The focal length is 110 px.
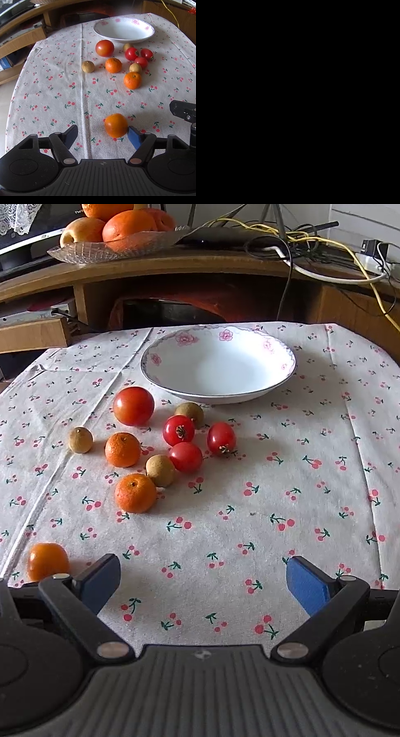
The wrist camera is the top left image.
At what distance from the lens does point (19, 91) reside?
9.07 inches

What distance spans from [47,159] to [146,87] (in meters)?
0.201

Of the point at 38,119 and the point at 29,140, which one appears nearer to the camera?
the point at 29,140

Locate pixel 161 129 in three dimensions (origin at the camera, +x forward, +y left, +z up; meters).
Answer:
(0.159, -0.103, -0.050)

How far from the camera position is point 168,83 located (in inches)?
7.88

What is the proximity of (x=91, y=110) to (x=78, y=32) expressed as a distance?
0.309m

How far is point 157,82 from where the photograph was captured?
0.205 meters

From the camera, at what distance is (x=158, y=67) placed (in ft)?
0.742

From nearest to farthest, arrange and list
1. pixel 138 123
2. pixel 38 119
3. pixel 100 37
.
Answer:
pixel 138 123 → pixel 38 119 → pixel 100 37

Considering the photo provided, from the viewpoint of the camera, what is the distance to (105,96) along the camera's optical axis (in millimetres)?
202

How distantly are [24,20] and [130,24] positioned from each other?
417 mm

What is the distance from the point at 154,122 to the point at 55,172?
0.166 meters

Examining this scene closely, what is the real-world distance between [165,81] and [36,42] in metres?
0.469

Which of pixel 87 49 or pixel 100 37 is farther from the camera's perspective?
pixel 100 37

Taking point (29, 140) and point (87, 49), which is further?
point (87, 49)

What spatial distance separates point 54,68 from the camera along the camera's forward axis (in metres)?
0.258

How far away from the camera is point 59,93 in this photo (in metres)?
0.216

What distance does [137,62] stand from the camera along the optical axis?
8.35 inches

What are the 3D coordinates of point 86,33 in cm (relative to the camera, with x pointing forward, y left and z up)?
(34.0, 4.1, 22.2)

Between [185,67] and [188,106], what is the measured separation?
213 mm

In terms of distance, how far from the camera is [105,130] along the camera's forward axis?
0.170 m

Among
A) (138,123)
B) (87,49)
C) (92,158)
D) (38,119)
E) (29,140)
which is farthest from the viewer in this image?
(87,49)

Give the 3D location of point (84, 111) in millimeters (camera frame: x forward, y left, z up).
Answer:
(191, 23, -23)
